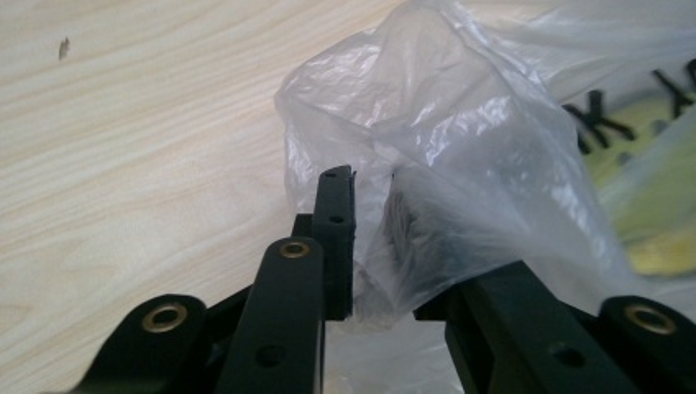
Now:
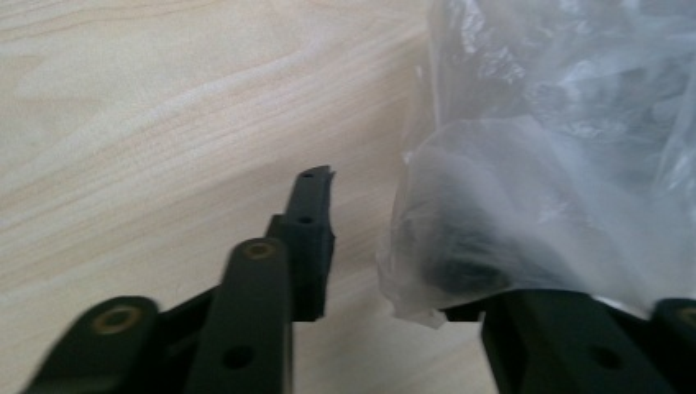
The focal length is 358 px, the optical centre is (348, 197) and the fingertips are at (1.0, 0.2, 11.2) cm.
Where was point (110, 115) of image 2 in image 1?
[123, 275]
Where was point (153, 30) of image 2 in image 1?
[157, 214]
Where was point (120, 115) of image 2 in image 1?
[130, 274]
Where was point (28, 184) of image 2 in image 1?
[62, 331]
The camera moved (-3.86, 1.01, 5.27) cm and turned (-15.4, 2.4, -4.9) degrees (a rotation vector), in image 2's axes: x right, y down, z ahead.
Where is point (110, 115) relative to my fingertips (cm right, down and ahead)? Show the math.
Match in image 1: (123, 275)
Lens distortion: small
Corrected for the turn = (123, 275) rotated by (15.4, -2.4, 4.9) degrees = (103, 158)
Shift in y = 158 - 115 = 43 px
Pixels from centre = 158 - 197 = -39 px
Depth = (focal length * move down - pixels from centre * move ahead) / shift = (358 * 1.01 - (-39) * 5.27) / 43 = (361.58 - (-205.53)) / 43 = 567.11 / 43 = 13.2 cm
Right of the camera = (x - centre x) * depth / focal length = (110 - 348) * 13.2 / 358 = -8.8 cm
Down from the camera = (y - centre y) * depth / focal length = (115 - 197) * 13.2 / 358 = -3.0 cm
From the fingertips = (right, down, depth) - fingertips = (-8.8, -3.0, 13.2) - (1.0, 0.2, 11.2) = (-9.8, -3.2, 2.0) cm
Between the fingers? no
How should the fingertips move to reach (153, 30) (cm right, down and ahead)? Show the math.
Match in image 1: (157, 214)
Lens distortion: small
Corrected for the turn = (157, 214) rotated by (15.4, -2.4, 4.9) degrees = (134, 98)
Shift in y = 98 - 30 = 68 px
Pixels from centre = 98 - 197 = -99 px
Depth = (focal length * move down - pixels from centre * move ahead) / shift = (358 * 1.01 - (-99) * 5.27) / 68 = (361.58 - (-521.73)) / 68 = 883.31 / 68 = 13.0 cm
Right of the camera = (x - centre x) * depth / focal length = (153 - 348) * 13.0 / 358 = -7.1 cm
Down from the camera = (y - centre y) * depth / focal length = (30 - 197) * 13.0 / 358 = -6.1 cm
From the fingertips = (right, down, depth) - fingertips = (-7.1, -6.1, 13.0) - (1.0, 0.2, 11.2) = (-8.1, -6.3, 1.8) cm
Between the fingers? no
